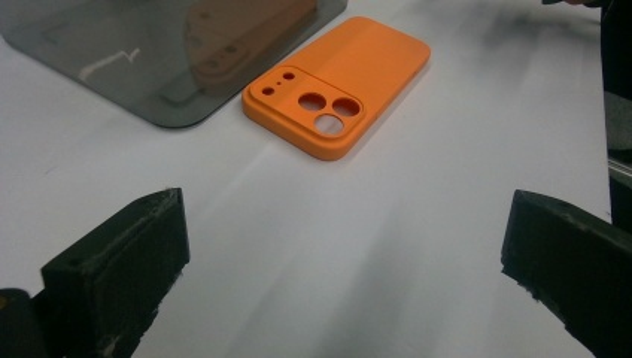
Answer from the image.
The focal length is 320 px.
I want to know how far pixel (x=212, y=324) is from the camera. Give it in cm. I'd estimate 12.9 centimeters.
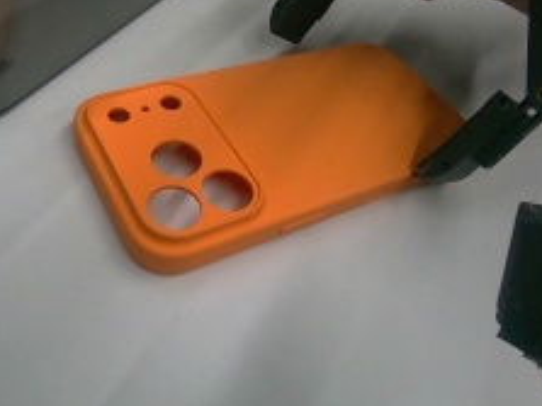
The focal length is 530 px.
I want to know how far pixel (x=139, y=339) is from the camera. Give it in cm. I'd estimate 15.1 centimeters.
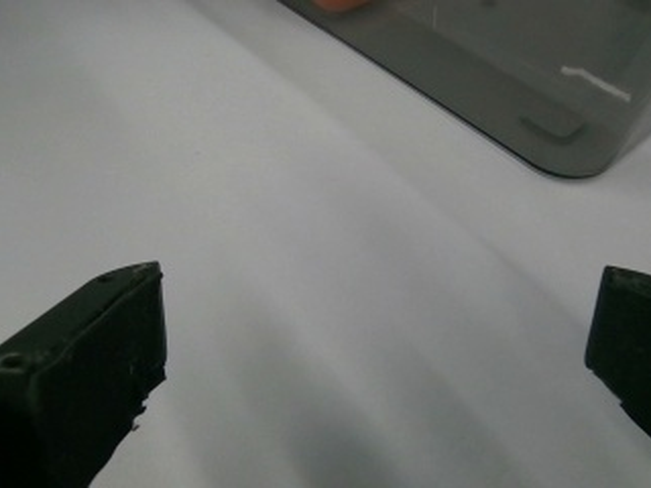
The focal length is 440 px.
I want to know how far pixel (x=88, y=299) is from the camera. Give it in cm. I'd estimate 7.1 centimeters.
